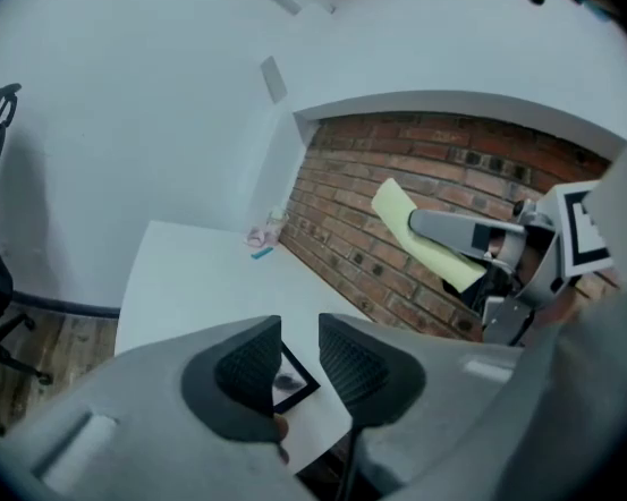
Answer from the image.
Give me the range from the camera to the point at (335, 337).
a: 4 inches
b: 7 inches
=> a: 4 inches
Give me the range from the camera to the point at (353, 82).
a: 4 inches
b: 17 inches
c: 8 inches
=> b: 17 inches
Give me the range from the camera to the point at (281, 175).
a: 241 inches
b: 123 inches
c: 32 inches
d: 63 inches
=> c: 32 inches
Give me the range from the camera to the point at (359, 158).
a: 24 inches
b: 54 inches
c: 36 inches
d: 81 inches
=> a: 24 inches
Give me the range from the camera to the point at (454, 237).
a: 5 inches
b: 1 inch
c: 2 inches
=> a: 5 inches
Give me the range from the camera to the point at (361, 90).
a: 8 inches
b: 17 inches
c: 4 inches
d: 2 inches
=> b: 17 inches
Please tell me the depth of the point at (290, 316) as seen from the camera.
a: 16 inches
b: 55 inches
c: 30 inches
d: 101 inches
=> a: 16 inches
